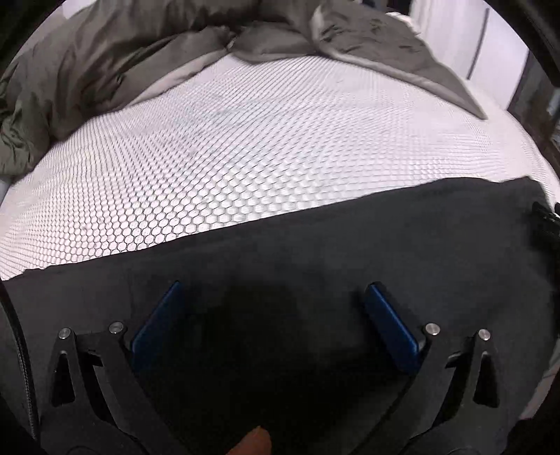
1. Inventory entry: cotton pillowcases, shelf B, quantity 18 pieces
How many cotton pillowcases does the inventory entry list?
The entry lists 18 pieces.
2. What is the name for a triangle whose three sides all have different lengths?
A scalene triangle
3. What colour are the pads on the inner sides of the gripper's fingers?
The pads are blue.
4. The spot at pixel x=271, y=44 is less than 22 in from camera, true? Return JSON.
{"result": true}
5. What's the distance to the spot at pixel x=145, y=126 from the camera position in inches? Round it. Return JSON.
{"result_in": 9}
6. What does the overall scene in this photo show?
A large piece of cloth is spread over a pale, textured surface that looks like a mattress. More fabric is bunched up towards the back, and two gripper fingers reach in from the bottom edge.
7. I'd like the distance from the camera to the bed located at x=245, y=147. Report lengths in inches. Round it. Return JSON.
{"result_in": 7}
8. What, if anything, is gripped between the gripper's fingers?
Nothing; the fingers are open.
